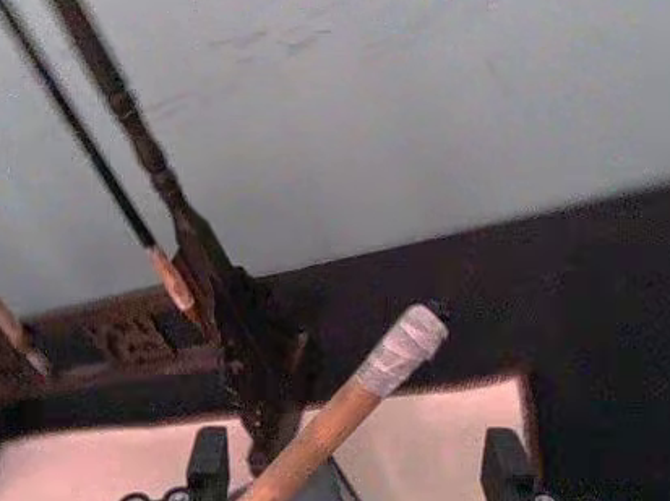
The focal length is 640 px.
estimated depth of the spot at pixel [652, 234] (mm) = 384
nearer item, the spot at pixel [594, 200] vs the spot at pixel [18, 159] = spot at pixel [594, 200]
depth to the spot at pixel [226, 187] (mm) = 496
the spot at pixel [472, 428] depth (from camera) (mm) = 320
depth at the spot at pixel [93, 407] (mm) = 467
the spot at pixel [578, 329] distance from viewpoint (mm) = 348
